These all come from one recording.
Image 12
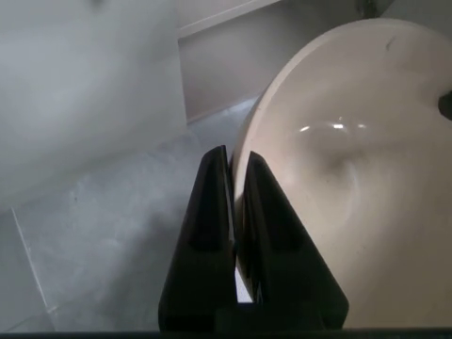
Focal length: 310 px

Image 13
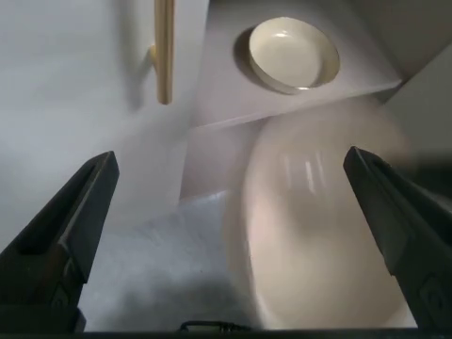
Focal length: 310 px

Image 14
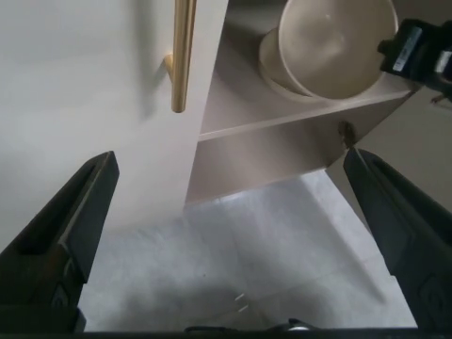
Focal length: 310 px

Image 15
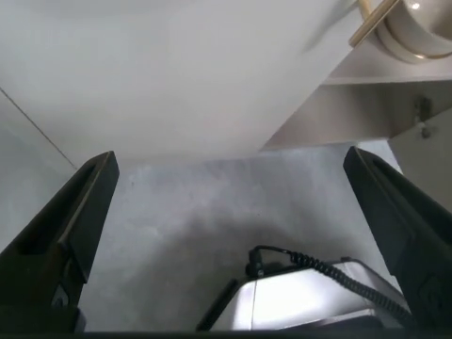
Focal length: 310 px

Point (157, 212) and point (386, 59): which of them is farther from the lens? point (157, 212)
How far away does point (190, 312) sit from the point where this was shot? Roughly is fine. 698 mm
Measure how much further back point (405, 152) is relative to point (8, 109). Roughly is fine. 435 mm
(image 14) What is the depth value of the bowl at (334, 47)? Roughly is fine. 448 mm
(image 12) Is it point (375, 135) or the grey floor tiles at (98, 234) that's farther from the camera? the grey floor tiles at (98, 234)
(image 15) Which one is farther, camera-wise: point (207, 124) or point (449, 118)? point (449, 118)
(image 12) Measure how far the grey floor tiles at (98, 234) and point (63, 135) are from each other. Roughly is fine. 331 mm
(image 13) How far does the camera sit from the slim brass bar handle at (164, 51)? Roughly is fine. 203 mm
